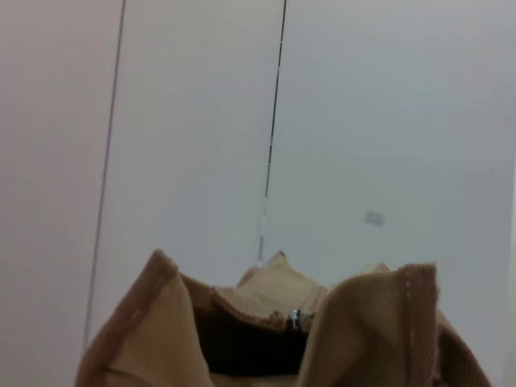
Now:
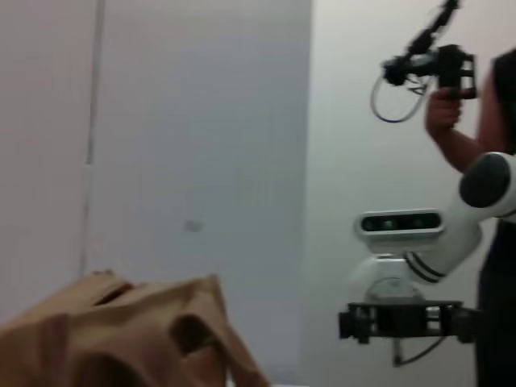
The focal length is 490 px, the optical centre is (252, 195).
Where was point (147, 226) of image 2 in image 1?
[327, 214]
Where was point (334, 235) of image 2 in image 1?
out of view
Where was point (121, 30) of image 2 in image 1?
[315, 13]
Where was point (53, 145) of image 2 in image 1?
[244, 126]
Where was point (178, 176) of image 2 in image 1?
[364, 163]
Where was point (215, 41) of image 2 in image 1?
[416, 18]
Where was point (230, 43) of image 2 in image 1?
[433, 20]
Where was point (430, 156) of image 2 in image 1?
out of view
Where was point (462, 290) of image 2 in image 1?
out of view
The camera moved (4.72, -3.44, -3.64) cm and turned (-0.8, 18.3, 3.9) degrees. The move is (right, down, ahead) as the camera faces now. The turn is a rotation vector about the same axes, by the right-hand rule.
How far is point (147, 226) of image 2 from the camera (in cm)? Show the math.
In image 1: (327, 214)
Lens distortion: small
Without the rotation = (327, 214) rotated by (0.8, -18.3, -3.9) degrees = (170, 207)
Disparity in x = 170 - 147 = 23 px
Pixels from centre = 170 - 252 = -82 px
Depth = (focal length * move right - pixels from centre * move ahead) / disparity = (490 * 4.72 - (-82) * (-3.64)) / 23 = (2312.8 - 298.48) / 23 = 2014.32 / 23 = 87.6 cm
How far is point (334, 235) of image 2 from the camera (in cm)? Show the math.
In image 1: out of view, so can't triangulate
Estimated depth: about 179.4 cm
